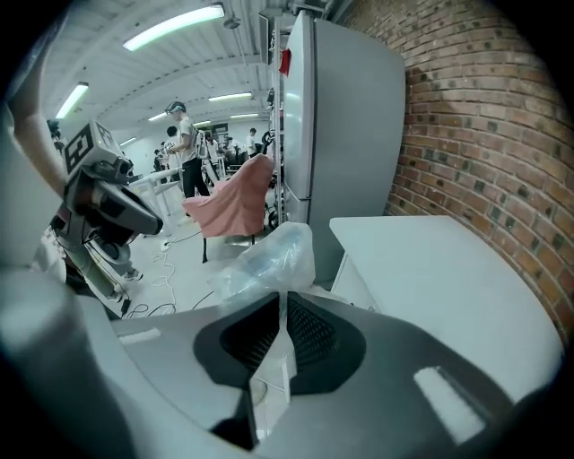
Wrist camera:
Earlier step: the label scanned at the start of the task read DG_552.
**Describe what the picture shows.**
A wide-angle view from a gripper holding a clear plastic bag in a bright workshop-like room, with a tall grey cabinet or fridge, a white-topped surface, a pink cloth over a chair and people in the background.

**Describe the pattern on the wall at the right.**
Reddish-brown bricks with pale mortar lines

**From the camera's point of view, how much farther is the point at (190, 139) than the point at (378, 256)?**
by 1.213 metres

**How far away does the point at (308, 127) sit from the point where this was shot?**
The point at (308, 127) sits about 0.445 metres away.

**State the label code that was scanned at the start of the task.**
The label code scanned at the start was DG_552.

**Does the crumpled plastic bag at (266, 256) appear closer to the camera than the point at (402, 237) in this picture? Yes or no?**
yes

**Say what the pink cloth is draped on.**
A chair

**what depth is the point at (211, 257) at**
Roughly 1.256 metres from the viewpoint.

